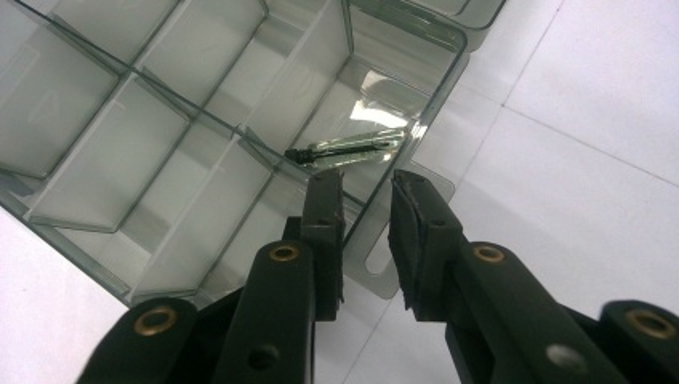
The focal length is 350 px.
What's the depth of the organiser box at x=199, y=127 in this frame, in millimetres? Leave out the unit.
Answer:
159
Along the viewing direction, how far away is pixel x=537, y=231, in millimetres? Leave out the unit.
Answer:
134
